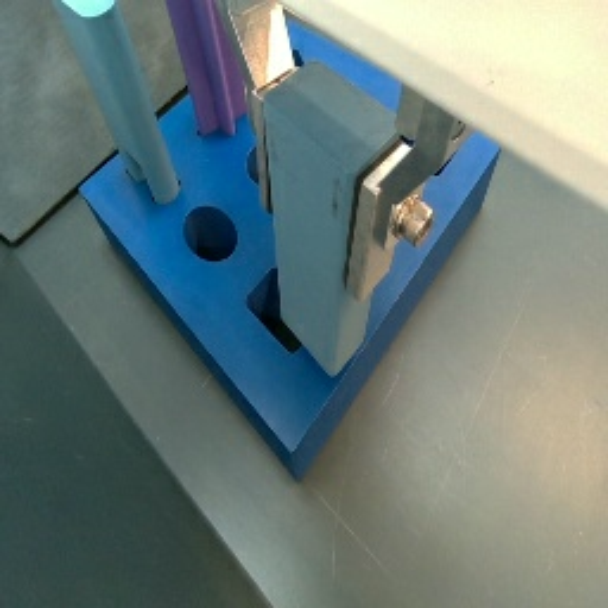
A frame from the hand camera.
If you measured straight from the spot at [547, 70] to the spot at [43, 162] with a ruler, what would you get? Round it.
~16 inches
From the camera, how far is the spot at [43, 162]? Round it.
~13 inches
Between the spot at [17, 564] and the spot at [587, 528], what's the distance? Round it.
~11 inches
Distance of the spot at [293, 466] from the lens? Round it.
~8 inches
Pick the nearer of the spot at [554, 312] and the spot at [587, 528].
The spot at [587, 528]
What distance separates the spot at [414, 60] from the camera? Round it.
~3 inches
